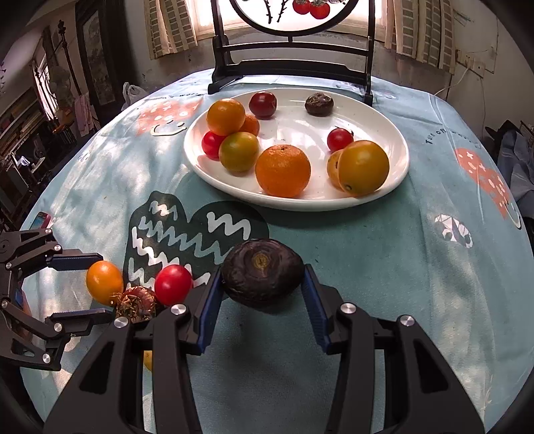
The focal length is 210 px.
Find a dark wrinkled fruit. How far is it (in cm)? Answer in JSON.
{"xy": [262, 271], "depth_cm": 10.7}
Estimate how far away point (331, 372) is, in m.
0.09
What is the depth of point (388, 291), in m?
0.12
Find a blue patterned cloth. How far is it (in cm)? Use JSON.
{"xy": [438, 250], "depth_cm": 12.2}
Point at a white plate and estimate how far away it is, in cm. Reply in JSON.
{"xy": [292, 125], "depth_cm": 25.7}
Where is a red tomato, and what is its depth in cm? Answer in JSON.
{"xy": [173, 283], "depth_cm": 12.1}
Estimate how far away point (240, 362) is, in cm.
10.6
